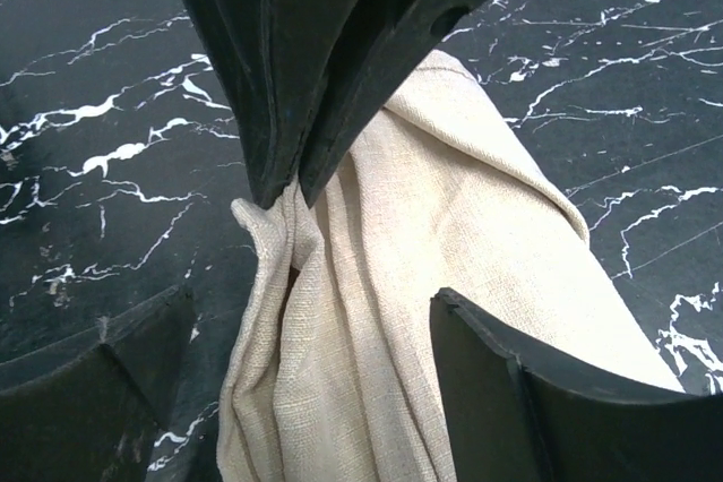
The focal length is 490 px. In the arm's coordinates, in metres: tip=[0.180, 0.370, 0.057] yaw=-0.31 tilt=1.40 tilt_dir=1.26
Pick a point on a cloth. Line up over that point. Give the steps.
Cloth: at (440, 212)
Spot straight below the gripper: (307, 297)
Error right in the picture ≈ 0.051 m
Error up in the picture ≈ 0.048 m
Picture right, in the arm's axes = (cos(yaw), sin(yaw)) = (cos(-0.31), sin(-0.31)) = (0.952, -0.305)
Picture up, in the arm's axes = (-sin(yaw), cos(yaw)) = (0.305, 0.952)
Move = error right × picture right + error up × picture up = 0.051 × (0.952, -0.305) + 0.048 × (0.305, 0.952) = (0.063, 0.030) m
Goal = tip + move = (0.180, 0.370) + (0.063, 0.030) = (0.243, 0.400) m
Length of the move = √(0.063² + 0.030²) = 0.070 m
Already lined up (within 0.02 m)? 0.070 ≥ 0.02, so no
